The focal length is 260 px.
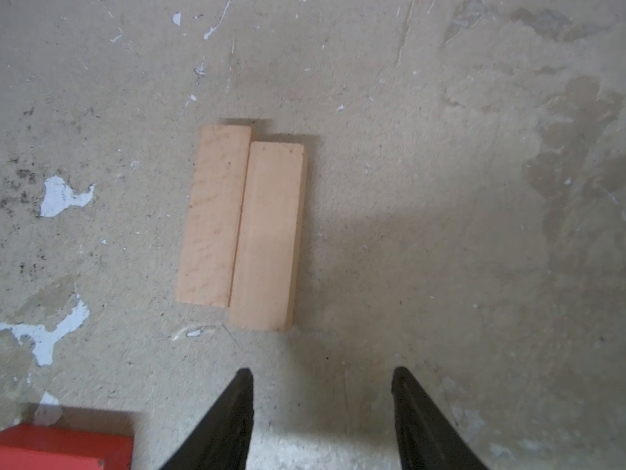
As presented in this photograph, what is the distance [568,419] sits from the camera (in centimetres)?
10.2

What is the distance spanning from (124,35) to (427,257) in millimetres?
199

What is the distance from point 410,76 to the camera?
129 mm

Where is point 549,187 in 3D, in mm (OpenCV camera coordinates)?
(106, -20, 114)

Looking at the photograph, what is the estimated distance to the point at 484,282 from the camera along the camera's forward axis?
11.3 cm

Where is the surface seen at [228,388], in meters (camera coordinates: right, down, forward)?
(-0.026, 0.045, 0.084)

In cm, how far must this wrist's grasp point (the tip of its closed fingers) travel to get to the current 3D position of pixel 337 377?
2.4

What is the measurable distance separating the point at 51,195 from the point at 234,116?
0.106 meters

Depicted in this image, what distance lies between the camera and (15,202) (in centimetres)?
14.7

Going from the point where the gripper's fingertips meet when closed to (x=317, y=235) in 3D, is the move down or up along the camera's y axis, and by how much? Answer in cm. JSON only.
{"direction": "up", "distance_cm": 4.9}

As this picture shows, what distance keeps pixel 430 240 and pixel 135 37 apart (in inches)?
7.49

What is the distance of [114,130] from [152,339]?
0.345 feet

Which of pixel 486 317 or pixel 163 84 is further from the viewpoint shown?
pixel 163 84

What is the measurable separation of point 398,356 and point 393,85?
0.119 metres

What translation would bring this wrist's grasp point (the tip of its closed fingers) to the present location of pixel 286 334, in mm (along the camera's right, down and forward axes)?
(-14, -8, 26)

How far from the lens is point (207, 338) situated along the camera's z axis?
0.125m

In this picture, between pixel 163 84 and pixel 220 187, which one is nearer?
pixel 220 187

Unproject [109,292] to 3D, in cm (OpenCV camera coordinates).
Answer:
(-10.0, 2.6, 13.3)

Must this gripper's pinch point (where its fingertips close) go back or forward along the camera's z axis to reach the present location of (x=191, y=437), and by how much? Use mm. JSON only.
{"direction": "back", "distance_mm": 28}

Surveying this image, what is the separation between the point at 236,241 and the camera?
0.115 meters

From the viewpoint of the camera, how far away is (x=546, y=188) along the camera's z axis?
114 mm

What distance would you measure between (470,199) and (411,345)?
0.066 metres

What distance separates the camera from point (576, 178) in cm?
11.3

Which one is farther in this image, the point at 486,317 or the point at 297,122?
the point at 297,122

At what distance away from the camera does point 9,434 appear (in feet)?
0.399
